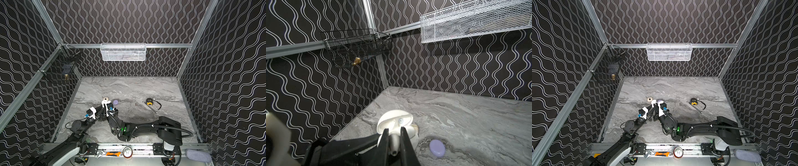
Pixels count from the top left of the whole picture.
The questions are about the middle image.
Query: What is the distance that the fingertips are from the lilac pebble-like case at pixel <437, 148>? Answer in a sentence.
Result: The separation between the fingertips and the lilac pebble-like case at pixel <437, 148> measures 0.302 m.
